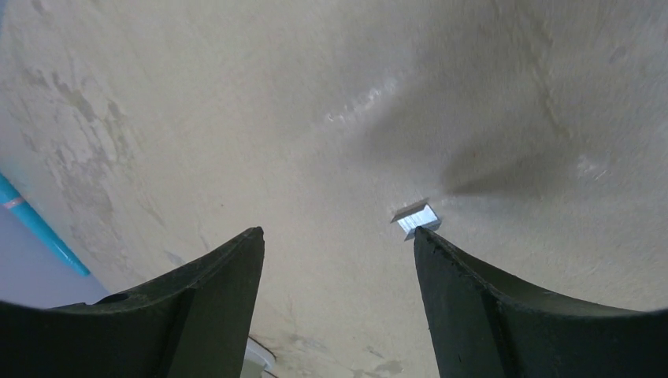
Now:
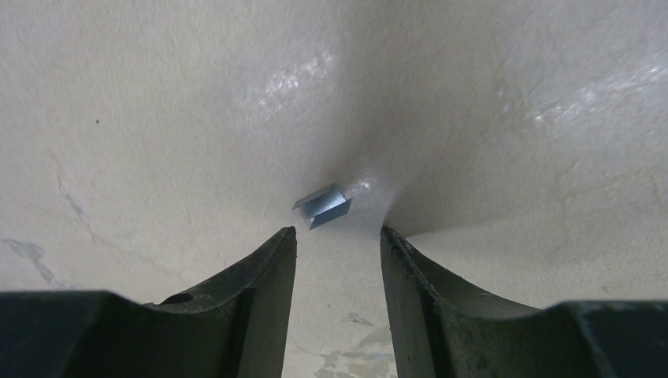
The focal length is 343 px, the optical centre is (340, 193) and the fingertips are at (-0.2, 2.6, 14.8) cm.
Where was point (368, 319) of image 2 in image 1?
[380, 353]
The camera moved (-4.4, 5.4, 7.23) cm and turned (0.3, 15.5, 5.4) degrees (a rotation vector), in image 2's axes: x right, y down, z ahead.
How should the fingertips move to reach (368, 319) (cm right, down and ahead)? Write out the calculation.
In image 1: (380, 353)
Lens distortion: small
Corrected for the turn = (380, 353) rotated by (-0.3, -15.5, -5.4) degrees = (302, 355)
Disparity in x = 302 - 368 = -66 px
Pixels from centre = 302 - 340 = -38 px
Depth = (focal length * move right - pixels from centre * move ahead) / disparity = (343 * (-4.4) - (-38) * 7.23) / (-66) = (-1509.2 - (-274.74)) / (-66) = -1234.46 / (-66) = 18.7 cm
Right of the camera = (x - centre x) * depth / focal length = (368 - 340) * 18.7 / 343 = 1.5 cm
Down from the camera = (y - centre y) * depth / focal length = (319 - 193) * 18.7 / 343 = 6.9 cm
From the fingertips = (right, down, depth) - fingertips = (1.5, 6.9, 18.7) - (-0.2, 2.6, 14.8) = (1.7, 4.3, 3.9) cm
Would the fingertips close on that exact spot? no
